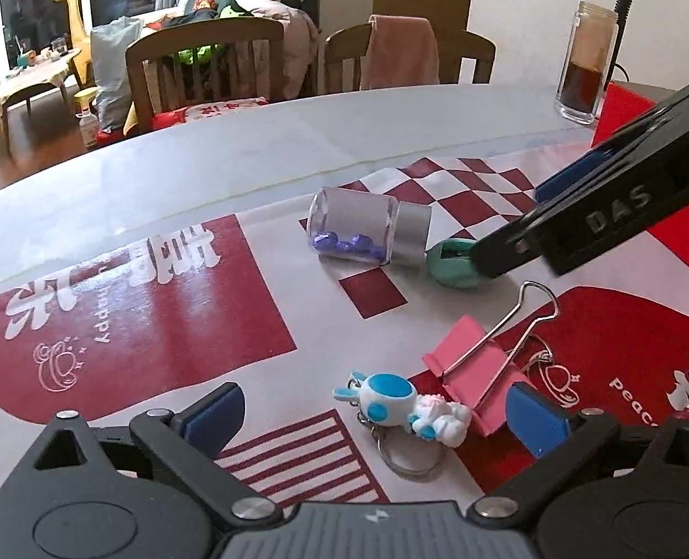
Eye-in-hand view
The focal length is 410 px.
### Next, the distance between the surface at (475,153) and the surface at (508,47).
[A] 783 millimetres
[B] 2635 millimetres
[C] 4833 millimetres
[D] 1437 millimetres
A

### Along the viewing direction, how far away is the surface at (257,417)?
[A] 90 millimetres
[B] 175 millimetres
B

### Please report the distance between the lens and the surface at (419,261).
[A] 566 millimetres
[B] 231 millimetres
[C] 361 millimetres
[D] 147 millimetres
B

